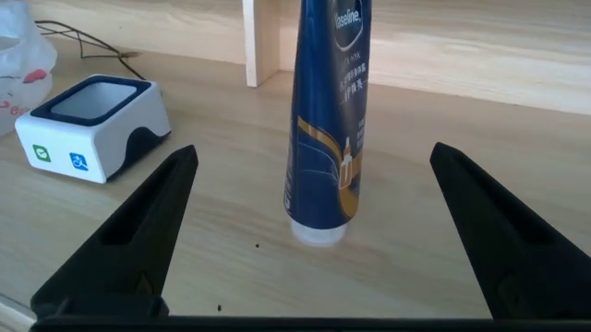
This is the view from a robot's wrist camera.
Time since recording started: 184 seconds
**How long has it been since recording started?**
184 seconds

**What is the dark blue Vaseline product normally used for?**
It is normally used to moisturise and care for the skin.

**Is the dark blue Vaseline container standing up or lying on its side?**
Standing up, cap down

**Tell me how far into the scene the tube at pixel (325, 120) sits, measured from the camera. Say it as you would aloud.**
Six inches.

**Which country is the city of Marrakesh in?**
Morocco

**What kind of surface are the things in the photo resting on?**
They are resting on a light-coloured wooden surface.

